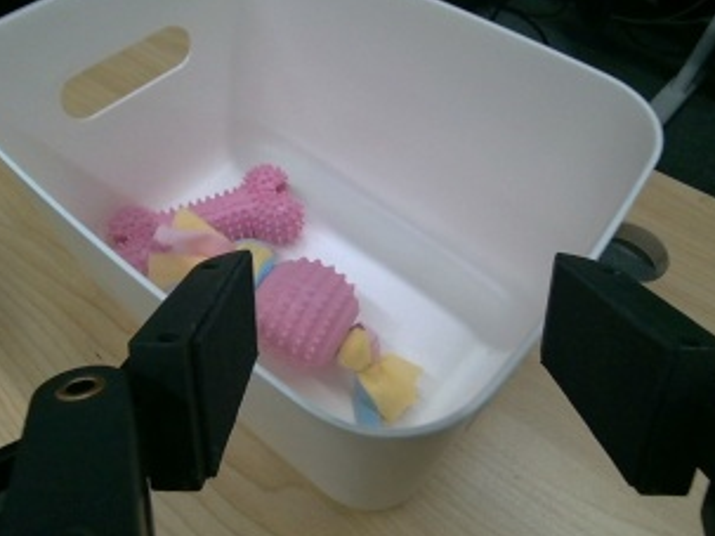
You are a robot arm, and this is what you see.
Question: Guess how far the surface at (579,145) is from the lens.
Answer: ~9.1 in.

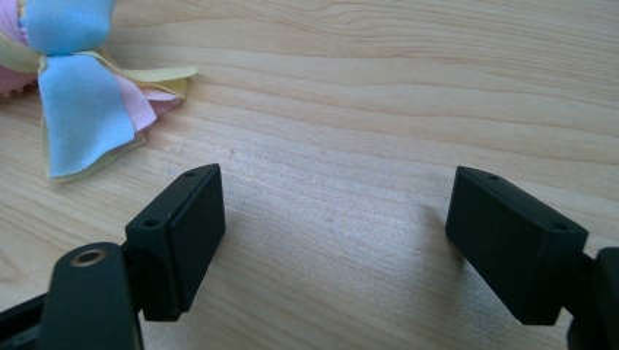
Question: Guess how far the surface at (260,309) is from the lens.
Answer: ~3.6 in.

